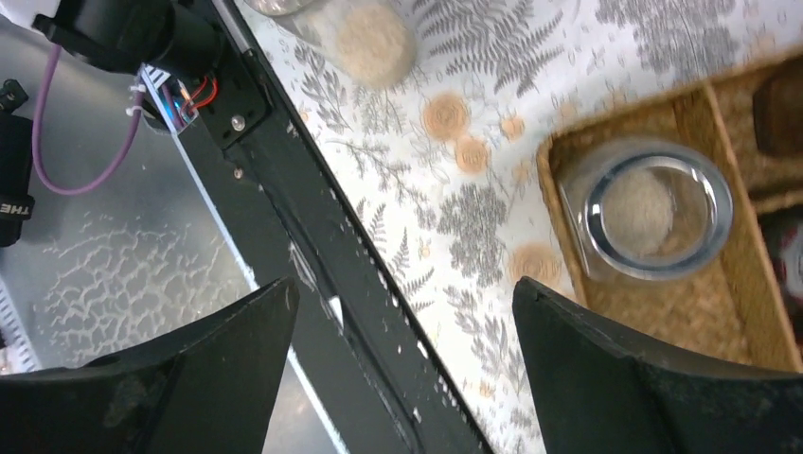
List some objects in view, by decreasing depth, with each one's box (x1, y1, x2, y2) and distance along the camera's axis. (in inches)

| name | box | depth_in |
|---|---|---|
| clear glass jar | [560, 138, 733, 282] | 11.8 |
| clear glass jar | [245, 0, 417, 89] | 11.5 |
| brown divided box | [538, 53, 803, 372] | 11.3 |

